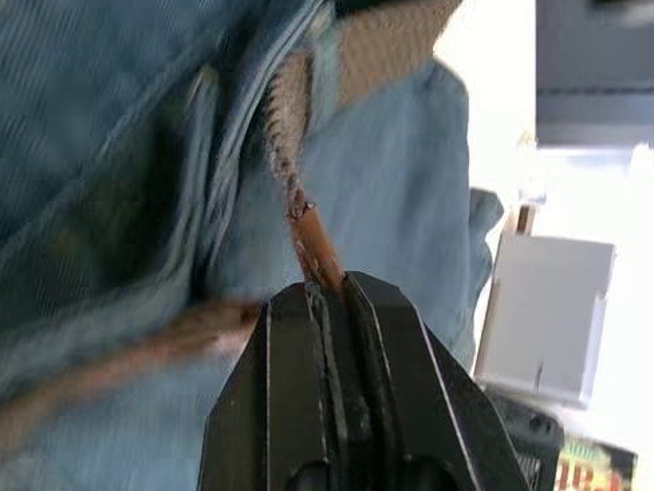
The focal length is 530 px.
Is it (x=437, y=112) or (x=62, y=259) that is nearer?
(x=62, y=259)

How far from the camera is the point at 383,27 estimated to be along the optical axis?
0.615 ft

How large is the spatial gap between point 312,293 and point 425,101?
23.2cm

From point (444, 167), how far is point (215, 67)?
0.20 m

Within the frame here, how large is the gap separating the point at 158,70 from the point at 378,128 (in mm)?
135

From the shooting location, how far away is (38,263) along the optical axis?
0.10 metres

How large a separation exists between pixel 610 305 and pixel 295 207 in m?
0.59

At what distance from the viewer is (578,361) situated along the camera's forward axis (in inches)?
22.84

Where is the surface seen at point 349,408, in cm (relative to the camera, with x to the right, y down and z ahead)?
(0.3, 2.0, 6.3)

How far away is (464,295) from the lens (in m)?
0.32

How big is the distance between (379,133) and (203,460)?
0.20 meters

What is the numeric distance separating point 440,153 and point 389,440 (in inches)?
10.19

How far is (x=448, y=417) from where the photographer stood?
61 millimetres

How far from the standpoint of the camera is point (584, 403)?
57.0cm

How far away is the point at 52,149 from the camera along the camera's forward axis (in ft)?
0.34

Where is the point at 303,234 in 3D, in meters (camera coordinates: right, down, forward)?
(-0.005, -0.002, 0.099)

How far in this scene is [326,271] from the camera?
0.303 ft

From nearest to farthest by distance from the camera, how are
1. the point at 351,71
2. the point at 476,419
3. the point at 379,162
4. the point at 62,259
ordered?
the point at 476,419 → the point at 62,259 → the point at 351,71 → the point at 379,162

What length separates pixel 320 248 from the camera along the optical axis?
9.7 centimetres

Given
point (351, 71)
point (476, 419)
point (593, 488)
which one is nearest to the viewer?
point (476, 419)

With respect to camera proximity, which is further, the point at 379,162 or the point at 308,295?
the point at 379,162

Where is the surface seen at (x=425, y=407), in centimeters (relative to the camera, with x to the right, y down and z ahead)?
(1.1, 1.9, 6.1)

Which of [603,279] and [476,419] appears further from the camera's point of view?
[603,279]
